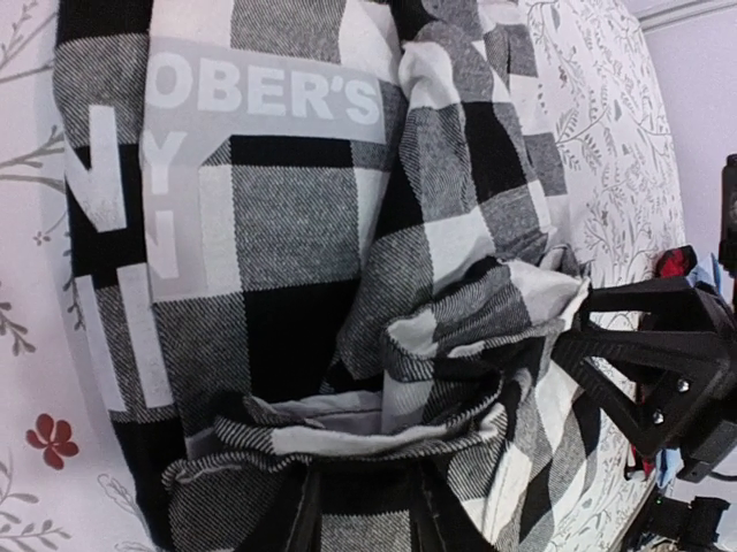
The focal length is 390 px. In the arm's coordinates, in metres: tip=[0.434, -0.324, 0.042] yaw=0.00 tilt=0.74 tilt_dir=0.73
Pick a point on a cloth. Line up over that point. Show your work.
Cloth: at (290, 263)
Spot straight below the gripper: (366, 469)
Gap right in the picture ≈ -0.009 m
Gap up in the picture ≈ 0.054 m
Picture right, in the arm's axes = (cos(yaw), sin(yaw)) = (cos(0.00), sin(0.00)) = (1.000, 0.000)
Picture up, in the arm's axes = (-sin(yaw), cos(yaw)) = (0.000, 1.000)
Move = gap right × picture right + gap up × picture up = -0.009 × (1.000, 0.000) + 0.054 × (0.000, 1.000) = (-0.009, 0.054) m
Goal = tip + move = (0.434, -0.324) + (-0.009, 0.054) = (0.425, -0.270) m
Length of the move = √((-0.009)² + 0.054²) = 0.055 m
Lined up already (within 0.02 m)? 0.055 ≥ 0.02, so no
